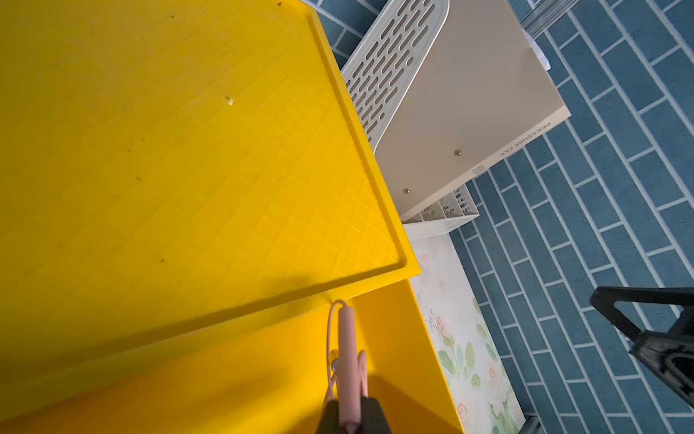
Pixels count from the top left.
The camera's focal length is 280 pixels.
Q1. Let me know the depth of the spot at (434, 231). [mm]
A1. 598 mm

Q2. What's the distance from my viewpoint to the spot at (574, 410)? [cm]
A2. 55.0 cm

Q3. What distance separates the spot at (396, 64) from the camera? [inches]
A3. 16.2 in

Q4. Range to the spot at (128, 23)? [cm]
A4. 12.4 cm

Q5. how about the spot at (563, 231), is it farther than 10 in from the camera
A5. yes

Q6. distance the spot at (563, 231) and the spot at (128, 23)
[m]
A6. 0.711 m

